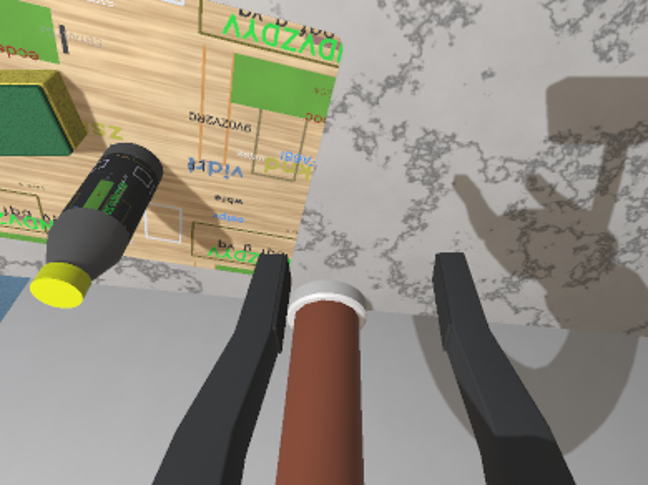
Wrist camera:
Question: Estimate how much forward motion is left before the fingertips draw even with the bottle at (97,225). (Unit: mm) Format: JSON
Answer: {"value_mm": 127}

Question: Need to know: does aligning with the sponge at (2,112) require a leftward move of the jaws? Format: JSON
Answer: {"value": true}

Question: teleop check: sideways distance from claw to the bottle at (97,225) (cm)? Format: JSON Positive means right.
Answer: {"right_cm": -17.7}

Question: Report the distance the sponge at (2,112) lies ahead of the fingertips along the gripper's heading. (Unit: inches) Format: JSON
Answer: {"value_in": 7.4}

